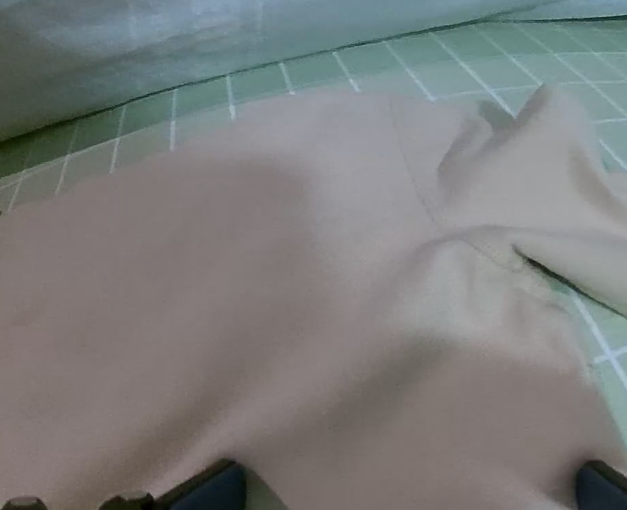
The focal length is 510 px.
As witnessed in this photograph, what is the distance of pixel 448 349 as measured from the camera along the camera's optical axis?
162 millimetres

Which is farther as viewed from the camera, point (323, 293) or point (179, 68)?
point (179, 68)

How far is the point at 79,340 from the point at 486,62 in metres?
0.288

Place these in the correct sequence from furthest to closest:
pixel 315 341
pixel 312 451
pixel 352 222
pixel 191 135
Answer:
pixel 191 135 > pixel 352 222 > pixel 315 341 > pixel 312 451

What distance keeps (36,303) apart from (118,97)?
0.560 feet

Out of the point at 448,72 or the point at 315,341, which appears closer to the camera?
the point at 315,341

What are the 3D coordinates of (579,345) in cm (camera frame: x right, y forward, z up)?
(9.2, 15.7, -3.0)

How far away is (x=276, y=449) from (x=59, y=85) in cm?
28.4

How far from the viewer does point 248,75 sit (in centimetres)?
32.8

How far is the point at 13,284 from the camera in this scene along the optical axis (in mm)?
224

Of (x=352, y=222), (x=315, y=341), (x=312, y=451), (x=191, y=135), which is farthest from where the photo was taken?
(x=191, y=135)

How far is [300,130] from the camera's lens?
0.267 m

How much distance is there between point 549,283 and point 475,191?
58 millimetres

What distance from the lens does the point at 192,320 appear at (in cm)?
18.6

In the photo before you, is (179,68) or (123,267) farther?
(179,68)

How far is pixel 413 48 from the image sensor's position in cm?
33.2

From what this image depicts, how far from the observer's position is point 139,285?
0.672 ft

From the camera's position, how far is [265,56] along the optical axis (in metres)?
0.326

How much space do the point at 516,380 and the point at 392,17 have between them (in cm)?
27.0

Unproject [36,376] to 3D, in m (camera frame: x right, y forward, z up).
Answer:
(-0.115, 0.181, -0.043)

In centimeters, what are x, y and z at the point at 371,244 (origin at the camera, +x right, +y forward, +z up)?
(2.3, 20.2, 0.4)

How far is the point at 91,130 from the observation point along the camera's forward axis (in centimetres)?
31.7

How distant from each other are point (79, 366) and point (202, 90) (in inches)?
8.08
